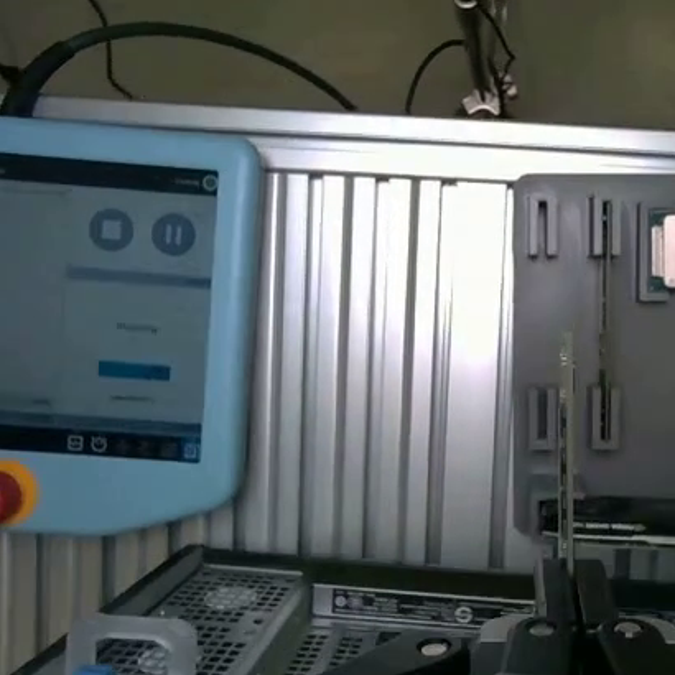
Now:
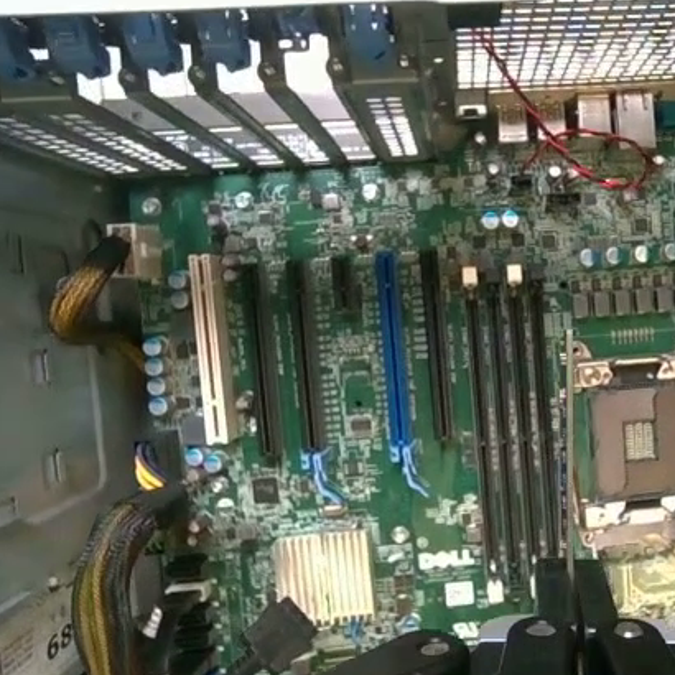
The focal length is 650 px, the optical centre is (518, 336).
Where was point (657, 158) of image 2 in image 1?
out of view
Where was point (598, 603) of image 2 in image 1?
on the gripper
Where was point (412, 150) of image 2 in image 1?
hidden
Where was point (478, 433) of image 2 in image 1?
out of view
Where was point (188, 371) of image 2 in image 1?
out of view
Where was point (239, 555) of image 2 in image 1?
out of view
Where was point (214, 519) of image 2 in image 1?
out of view
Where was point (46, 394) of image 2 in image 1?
out of view
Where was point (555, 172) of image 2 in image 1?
out of view
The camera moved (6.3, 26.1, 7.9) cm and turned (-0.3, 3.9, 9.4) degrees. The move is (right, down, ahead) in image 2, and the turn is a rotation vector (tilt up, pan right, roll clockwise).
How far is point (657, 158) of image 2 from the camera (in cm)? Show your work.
Match in image 1: out of view, so can't triangulate
Depth by eye ≈ 30.7 cm
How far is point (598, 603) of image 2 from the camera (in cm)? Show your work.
Match in image 1: it moves with the camera, so can't triangulate
Depth by eye ≈ 11.3 cm
